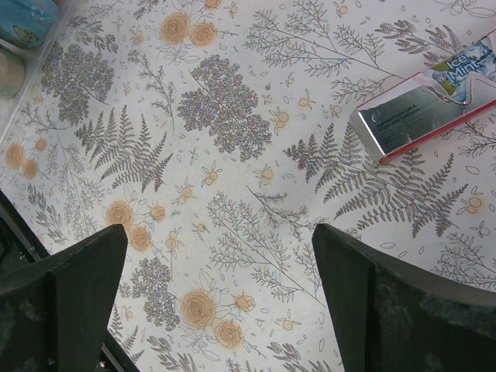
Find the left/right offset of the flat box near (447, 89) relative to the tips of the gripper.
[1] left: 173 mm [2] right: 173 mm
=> 2
